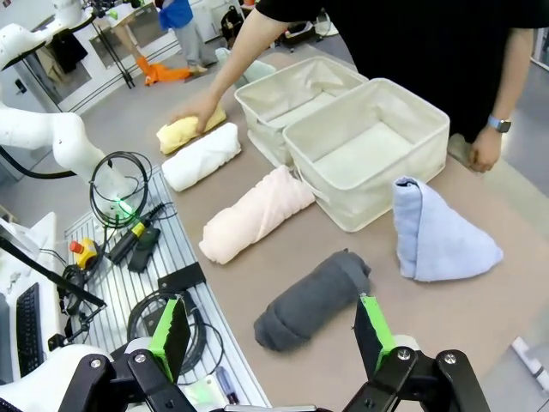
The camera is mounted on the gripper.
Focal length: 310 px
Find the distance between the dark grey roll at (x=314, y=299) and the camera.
459 mm.
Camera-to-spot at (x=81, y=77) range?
3328 mm.
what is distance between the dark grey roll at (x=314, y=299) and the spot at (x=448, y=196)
357 mm.
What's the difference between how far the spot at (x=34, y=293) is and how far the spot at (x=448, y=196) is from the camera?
247 mm.
